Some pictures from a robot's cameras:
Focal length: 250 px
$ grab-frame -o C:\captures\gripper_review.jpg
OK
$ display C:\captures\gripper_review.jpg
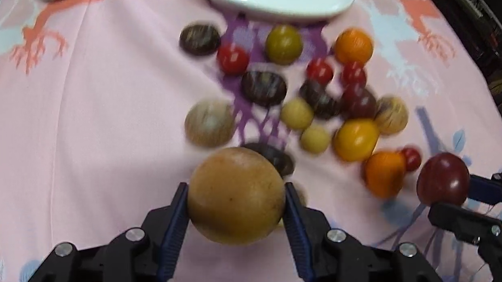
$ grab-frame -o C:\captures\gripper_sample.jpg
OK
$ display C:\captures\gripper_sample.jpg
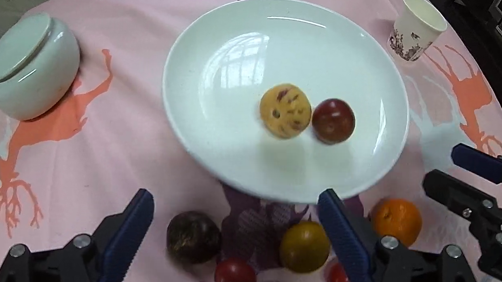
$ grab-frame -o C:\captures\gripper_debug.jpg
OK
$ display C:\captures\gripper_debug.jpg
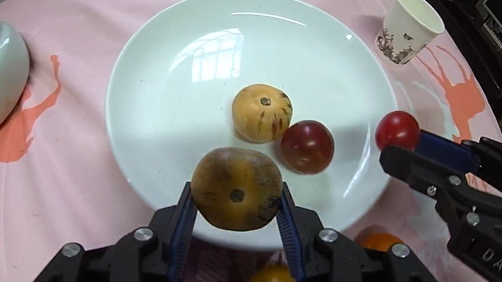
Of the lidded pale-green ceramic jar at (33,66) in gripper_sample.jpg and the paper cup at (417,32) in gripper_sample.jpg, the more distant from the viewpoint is the paper cup.
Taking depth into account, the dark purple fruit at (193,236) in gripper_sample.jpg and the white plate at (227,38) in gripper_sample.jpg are 21.5 cm apart.
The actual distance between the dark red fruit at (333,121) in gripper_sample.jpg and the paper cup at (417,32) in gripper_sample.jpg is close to 18.6 cm.
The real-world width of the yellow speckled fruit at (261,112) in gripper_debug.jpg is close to 4.5 cm.
